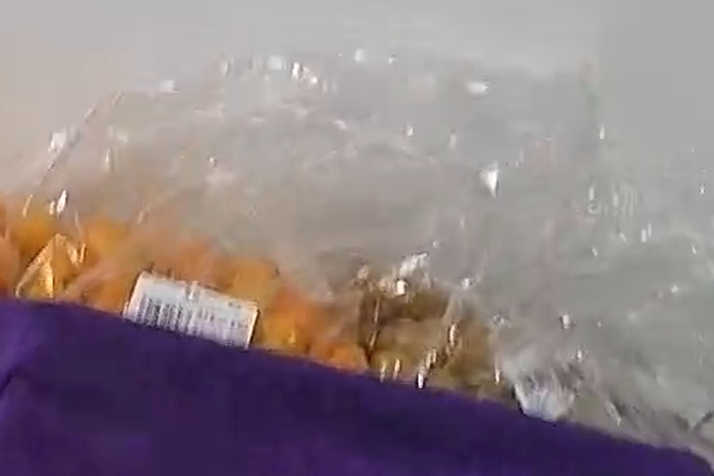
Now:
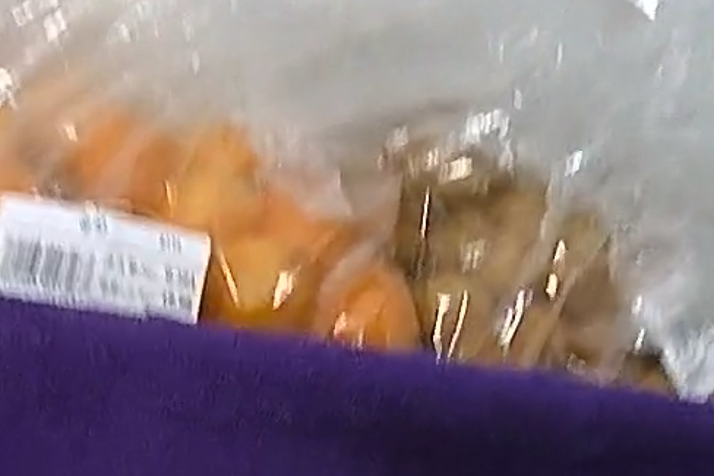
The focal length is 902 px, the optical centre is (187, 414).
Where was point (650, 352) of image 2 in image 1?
[509, 391]
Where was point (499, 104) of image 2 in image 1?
[423, 251]
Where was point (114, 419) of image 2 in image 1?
[202, 391]
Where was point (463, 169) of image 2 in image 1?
[400, 288]
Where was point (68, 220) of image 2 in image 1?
[177, 290]
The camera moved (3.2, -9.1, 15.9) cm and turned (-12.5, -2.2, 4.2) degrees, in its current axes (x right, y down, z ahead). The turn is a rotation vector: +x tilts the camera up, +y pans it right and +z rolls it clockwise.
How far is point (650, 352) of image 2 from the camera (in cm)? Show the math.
In image 1: (509, 391)
Lens distortion: too large to triangulate
Estimated depth ~ 22.6 cm
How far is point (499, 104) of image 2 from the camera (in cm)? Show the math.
In image 1: (423, 251)
Lens distortion: too large to triangulate
Estimated depth ~ 25.0 cm
